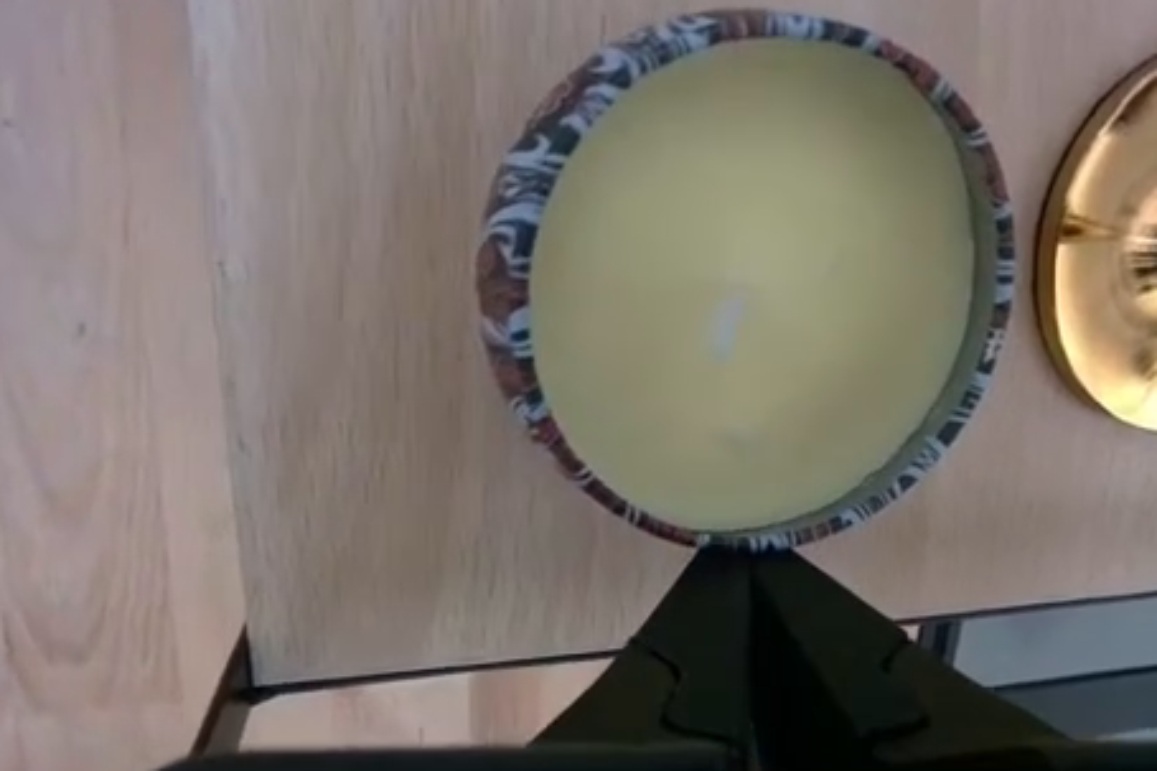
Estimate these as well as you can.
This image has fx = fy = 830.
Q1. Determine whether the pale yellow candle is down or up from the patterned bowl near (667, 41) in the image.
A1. down

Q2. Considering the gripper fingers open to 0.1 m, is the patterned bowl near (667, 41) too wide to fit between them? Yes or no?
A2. no

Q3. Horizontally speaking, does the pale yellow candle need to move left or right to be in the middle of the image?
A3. left

